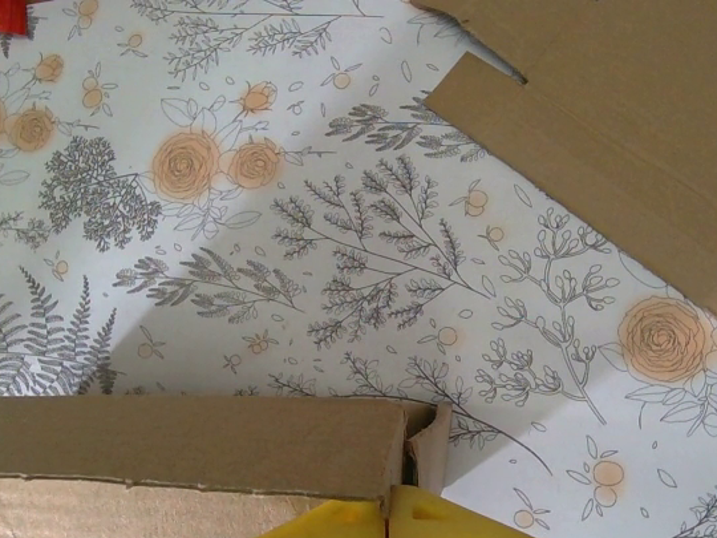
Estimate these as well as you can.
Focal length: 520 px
If this photo were mirrored left to right, would the red packet at (5,23) end up on the right half? Answer in JSON.
Answer: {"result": "yes"}
Which way do you tap the red packet at (5,23), right or left in this view, to open the gap between it and the wallpaper at (214,198)? Answer in JSON.
Answer: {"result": "left"}
Discarding the one that sits lower in the picture, which of the wallpaper at (214,198) or the red packet at (5,23) is kept? Answer in JSON.
Answer: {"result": "the red packet"}
Plotting raw top-origin pixel (x, y) centers on a standard y-up chart, which point sits nearer the chart's bottom, the red packet at (5,23) or the wallpaper at (214,198)? Answer in JSON.
Answer: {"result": "the red packet"}
If the robot shifts sideways to the camera's left, does it go toward or away from the wallpaper at (214,198)? Answer in JSON.
Answer: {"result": "toward"}
